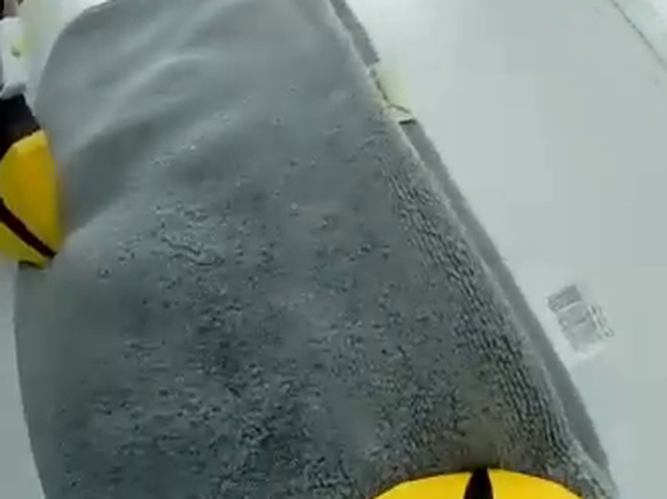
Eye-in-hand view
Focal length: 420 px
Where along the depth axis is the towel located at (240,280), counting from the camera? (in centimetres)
13.1 cm

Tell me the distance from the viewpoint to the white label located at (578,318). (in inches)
5.1 in

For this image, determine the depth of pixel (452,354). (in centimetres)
11.3 cm

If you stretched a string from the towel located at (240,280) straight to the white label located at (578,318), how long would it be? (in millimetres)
115 mm

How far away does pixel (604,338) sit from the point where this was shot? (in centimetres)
12.5 cm

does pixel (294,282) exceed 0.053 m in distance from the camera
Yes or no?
Yes

